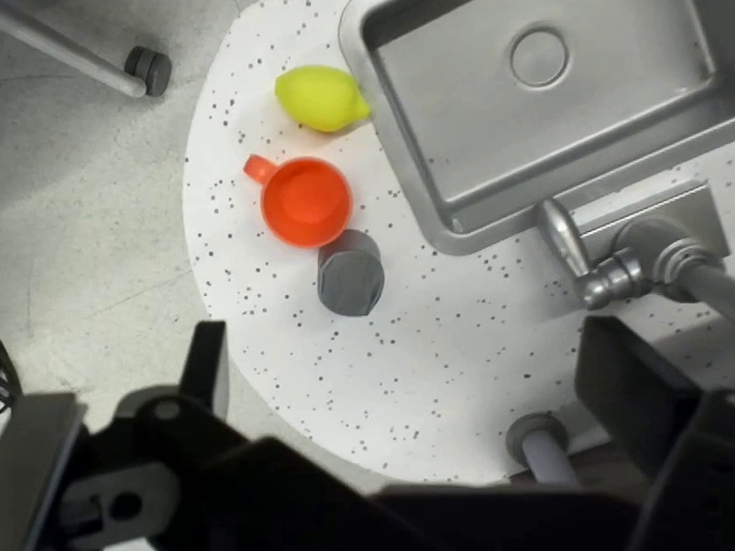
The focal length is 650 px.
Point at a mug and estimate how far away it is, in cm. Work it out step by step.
Pixel: (305, 203)
Opposite edges: (260, 200), (351, 203)
Span in pixels = √((351 − 260)² + (203 − 200)²) = 91 px
Real span ≈ 5.9 cm
Depth = focal length × real span ÷ span in pixels = 650 × 5.9 ÷ 91 = 42.1 cm
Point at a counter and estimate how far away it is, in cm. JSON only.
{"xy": [456, 340], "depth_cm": 46.1}
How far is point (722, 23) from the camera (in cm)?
42.8
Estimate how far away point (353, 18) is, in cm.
40.7
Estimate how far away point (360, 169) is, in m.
0.438
